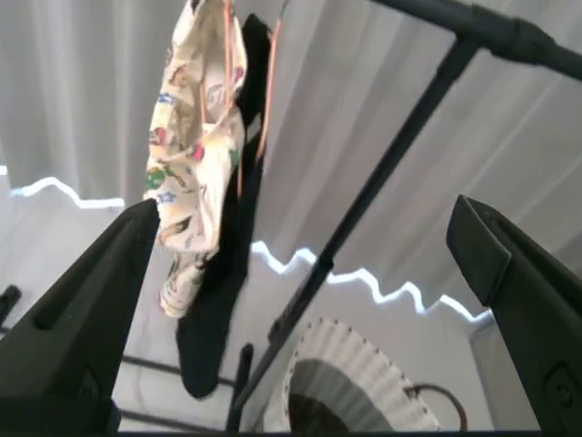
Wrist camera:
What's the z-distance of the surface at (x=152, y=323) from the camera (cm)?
120.8 centimetres
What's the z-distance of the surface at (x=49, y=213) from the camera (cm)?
133.9 centimetres
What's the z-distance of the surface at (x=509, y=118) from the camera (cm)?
106.4 centimetres
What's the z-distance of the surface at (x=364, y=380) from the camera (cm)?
96.1 centimetres
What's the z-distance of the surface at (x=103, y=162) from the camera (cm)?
132.0 centimetres
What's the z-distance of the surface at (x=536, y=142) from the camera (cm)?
111.1 centimetres
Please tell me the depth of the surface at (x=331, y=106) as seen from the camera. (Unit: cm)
107.9 centimetres
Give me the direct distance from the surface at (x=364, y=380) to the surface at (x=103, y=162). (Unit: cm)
107.0 centimetres
